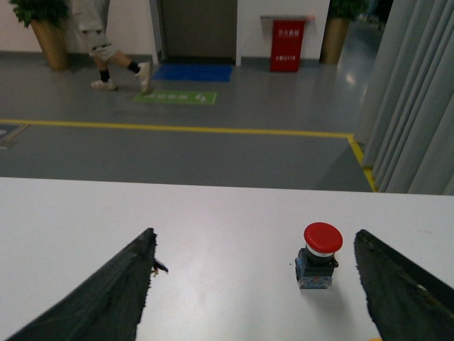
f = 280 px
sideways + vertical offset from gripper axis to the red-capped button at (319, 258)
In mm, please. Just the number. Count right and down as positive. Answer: 83, 143
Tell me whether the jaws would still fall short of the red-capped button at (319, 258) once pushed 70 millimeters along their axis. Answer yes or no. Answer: yes
